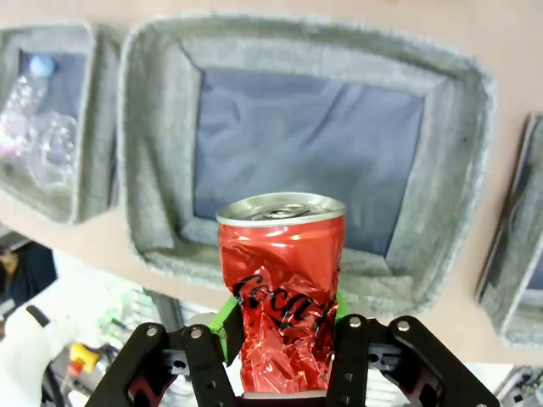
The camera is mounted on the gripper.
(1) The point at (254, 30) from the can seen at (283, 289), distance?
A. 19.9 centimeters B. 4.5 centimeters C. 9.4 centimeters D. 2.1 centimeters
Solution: A
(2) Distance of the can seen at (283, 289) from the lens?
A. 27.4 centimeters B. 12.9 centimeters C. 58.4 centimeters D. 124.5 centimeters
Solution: B
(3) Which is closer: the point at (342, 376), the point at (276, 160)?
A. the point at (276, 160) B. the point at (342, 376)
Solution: B
